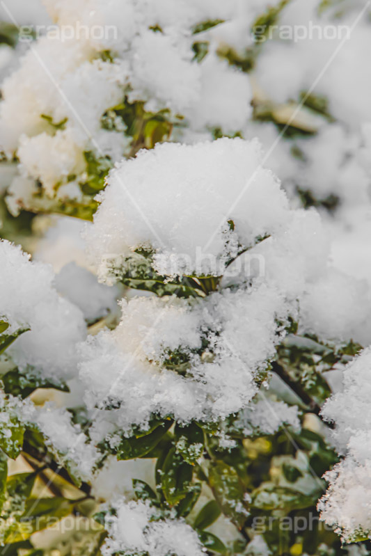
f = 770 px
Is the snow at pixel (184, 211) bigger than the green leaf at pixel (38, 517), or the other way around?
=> The snow
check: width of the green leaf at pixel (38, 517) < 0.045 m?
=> Yes
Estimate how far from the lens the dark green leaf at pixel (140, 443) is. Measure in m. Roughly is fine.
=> 0.44 m
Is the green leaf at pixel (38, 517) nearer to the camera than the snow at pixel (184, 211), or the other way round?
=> The snow
